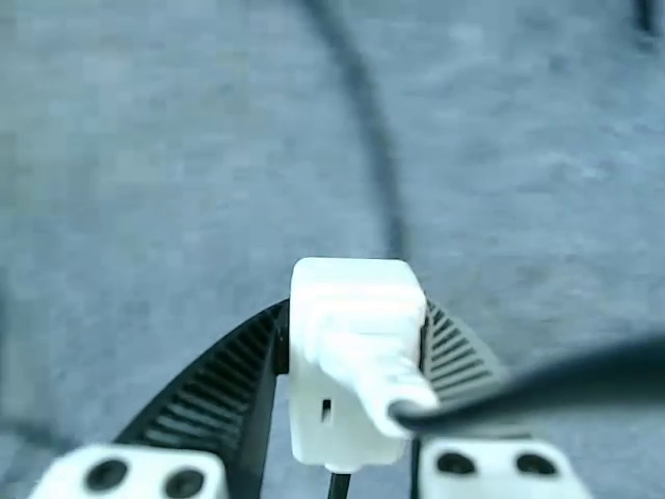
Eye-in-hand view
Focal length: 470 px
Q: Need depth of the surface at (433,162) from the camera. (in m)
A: About 0.144 m.
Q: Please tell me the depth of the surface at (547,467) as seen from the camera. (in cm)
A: About 7.6 cm.
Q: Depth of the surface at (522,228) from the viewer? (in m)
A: About 0.148 m.
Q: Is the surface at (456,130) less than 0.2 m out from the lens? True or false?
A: True.
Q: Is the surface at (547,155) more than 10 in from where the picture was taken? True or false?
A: False.
